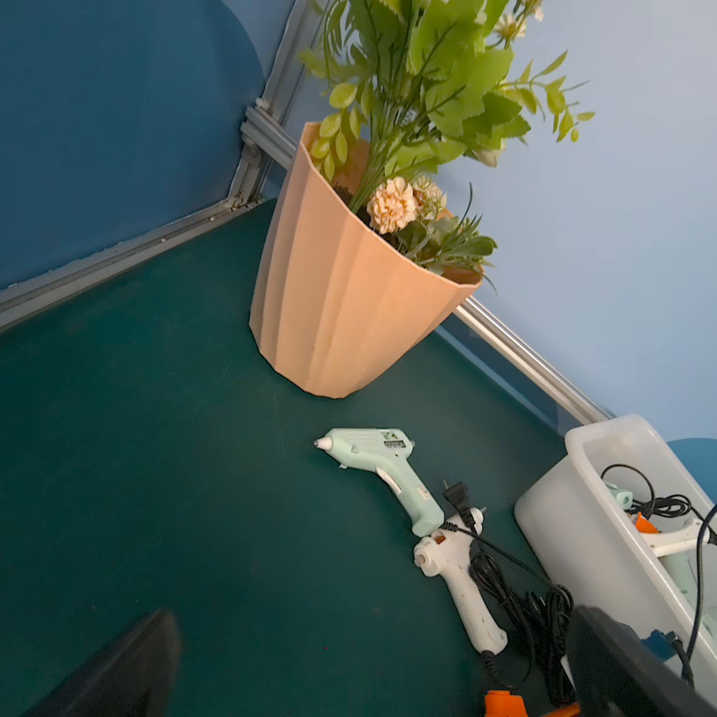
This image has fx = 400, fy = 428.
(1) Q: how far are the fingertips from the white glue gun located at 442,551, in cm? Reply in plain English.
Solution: Looks like 28.1 centimeters.
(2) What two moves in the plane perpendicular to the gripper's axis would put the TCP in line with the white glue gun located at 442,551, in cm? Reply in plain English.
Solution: It's 5.8 centimeters right and 19.4 centimeters down.
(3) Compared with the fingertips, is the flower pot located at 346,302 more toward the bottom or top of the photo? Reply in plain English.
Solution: The flower pot located at 346,302 is closer to the top edge than the fingertips.
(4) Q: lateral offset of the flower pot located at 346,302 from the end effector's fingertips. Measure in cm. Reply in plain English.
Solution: About 2.4 centimeters left, I think.
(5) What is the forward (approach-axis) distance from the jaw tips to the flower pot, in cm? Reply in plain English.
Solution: Roughly 24.8 centimeters.
